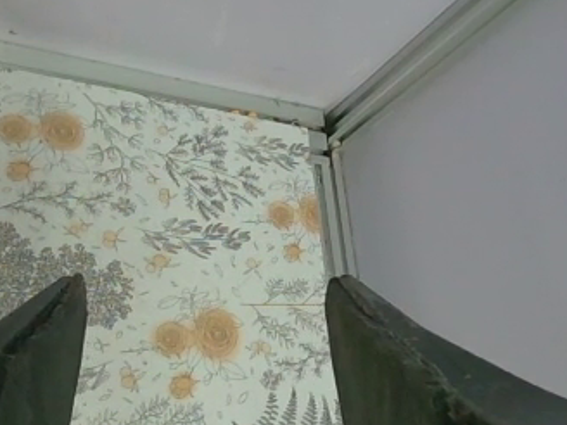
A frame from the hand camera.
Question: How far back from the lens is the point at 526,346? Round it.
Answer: 55 cm

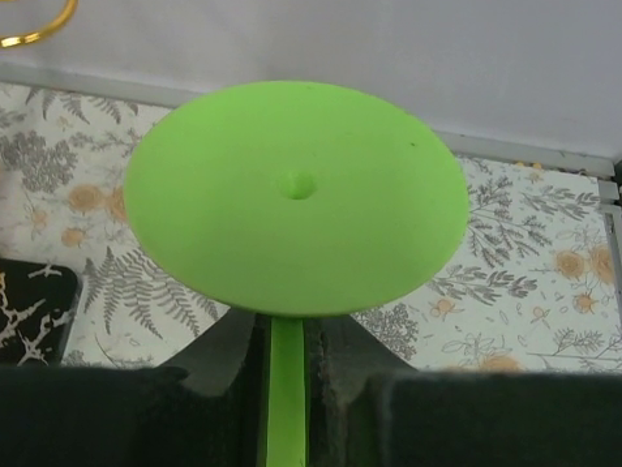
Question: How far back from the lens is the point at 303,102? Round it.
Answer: 13 cm

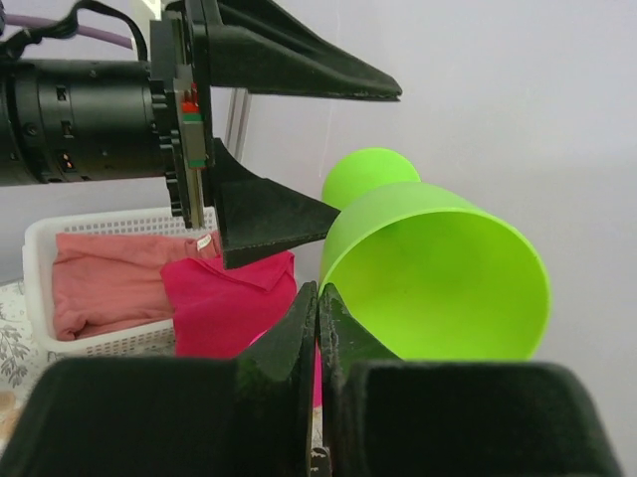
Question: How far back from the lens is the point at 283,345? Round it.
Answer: 9 cm

